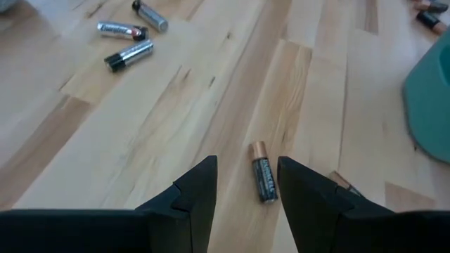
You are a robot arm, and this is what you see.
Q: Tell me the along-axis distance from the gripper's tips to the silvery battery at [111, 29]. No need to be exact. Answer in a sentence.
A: The approach-axis offset between the TCP and the silvery battery at [111, 29] is 16 centimetres.
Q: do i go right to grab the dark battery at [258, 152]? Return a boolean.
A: true
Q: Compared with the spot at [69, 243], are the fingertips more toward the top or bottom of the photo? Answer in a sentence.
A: The fingertips are closer to the top edge than the spot at [69, 243].
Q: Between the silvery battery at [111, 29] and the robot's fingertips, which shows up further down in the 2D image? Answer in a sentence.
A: In the 2D image, the robot's fingertips appear further down.
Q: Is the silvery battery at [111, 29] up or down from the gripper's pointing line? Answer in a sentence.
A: To aim directly at the silvery battery at [111, 29], the end effector must shift, in its own frame, up.
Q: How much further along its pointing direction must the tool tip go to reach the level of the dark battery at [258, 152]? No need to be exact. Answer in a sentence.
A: The gripper's remaining advance to be level with the dark battery at [258, 152] is 8 centimetres.
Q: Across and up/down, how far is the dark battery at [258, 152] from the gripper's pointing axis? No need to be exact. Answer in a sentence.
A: To line the gripper up with the dark battery at [258, 152] in its own frame, it should move 2 centimetres right and 3 centimetres down.
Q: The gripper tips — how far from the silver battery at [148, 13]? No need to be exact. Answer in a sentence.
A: The silver battery at [148, 13] is located 23 centimetres from the end effector's fingertips.
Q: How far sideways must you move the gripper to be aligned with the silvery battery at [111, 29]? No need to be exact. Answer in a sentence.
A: The horizontal offset in the image from the tool tip to the silvery battery at [111, 29] is 13 centimetres left.
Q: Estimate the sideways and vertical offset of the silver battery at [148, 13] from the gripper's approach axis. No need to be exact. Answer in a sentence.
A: The alignment correction needed for the silver battery at [148, 13] in gripper coordinates is 10 centimetres left and 9 centimetres up.
